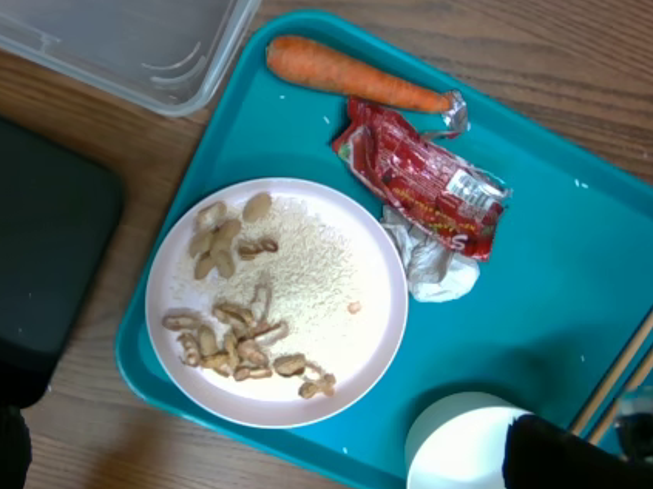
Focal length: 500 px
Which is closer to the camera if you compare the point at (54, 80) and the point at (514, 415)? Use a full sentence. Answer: Measured from the camera, the closer of the point at (54, 80) and the point at (514, 415) is the point at (54, 80).
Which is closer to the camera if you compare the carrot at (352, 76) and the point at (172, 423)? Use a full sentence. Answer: Measured from the camera, the closer of the carrot at (352, 76) and the point at (172, 423) is the carrot at (352, 76).
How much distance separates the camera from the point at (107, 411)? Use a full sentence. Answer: The picture puts the point at (107, 411) at a depth of 14.6 in.
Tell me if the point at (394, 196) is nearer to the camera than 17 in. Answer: Yes.
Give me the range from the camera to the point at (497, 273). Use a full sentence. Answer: The camera's distance to the point at (497, 273) comes out to 15.6 in.
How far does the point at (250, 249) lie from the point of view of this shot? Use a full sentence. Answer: The depth of the point at (250, 249) is 13.9 in.
